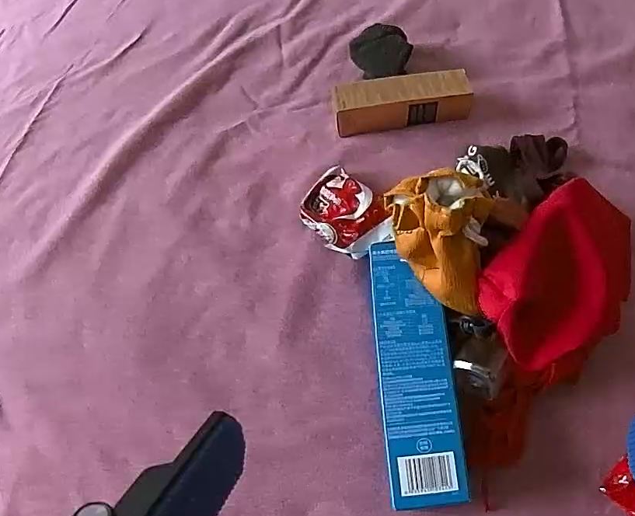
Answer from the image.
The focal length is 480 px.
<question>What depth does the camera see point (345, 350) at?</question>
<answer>Roughly 33.2 cm</answer>
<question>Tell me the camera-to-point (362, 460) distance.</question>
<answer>Roughly 29.7 cm</answer>
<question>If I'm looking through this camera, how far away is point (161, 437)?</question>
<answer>Roughly 31.8 cm</answer>
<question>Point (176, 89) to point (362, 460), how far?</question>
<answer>Roughly 40.0 cm</answer>
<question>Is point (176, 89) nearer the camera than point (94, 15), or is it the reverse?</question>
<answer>Point (176, 89)</answer>
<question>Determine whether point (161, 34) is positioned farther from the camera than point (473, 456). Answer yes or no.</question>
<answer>Yes</answer>
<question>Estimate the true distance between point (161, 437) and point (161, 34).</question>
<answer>Roughly 45.6 cm</answer>
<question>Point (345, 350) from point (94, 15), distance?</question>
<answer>Roughly 60.6 cm</answer>
